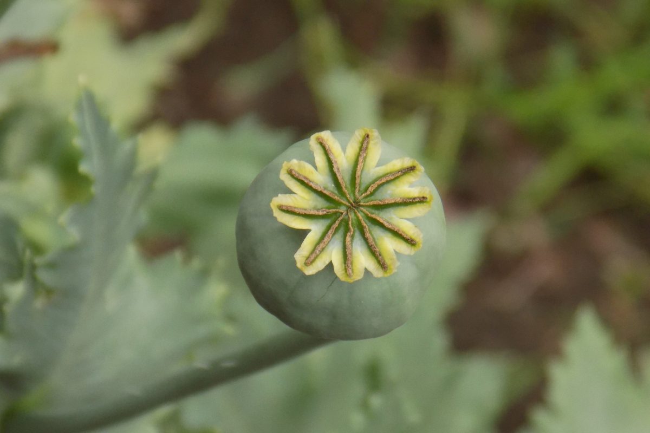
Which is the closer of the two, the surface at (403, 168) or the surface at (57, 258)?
the surface at (403, 168)
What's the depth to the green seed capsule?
roughly 18 centimeters
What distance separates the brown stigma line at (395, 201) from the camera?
roughly 18 centimeters
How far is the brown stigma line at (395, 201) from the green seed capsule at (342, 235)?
roughly 1 centimeter
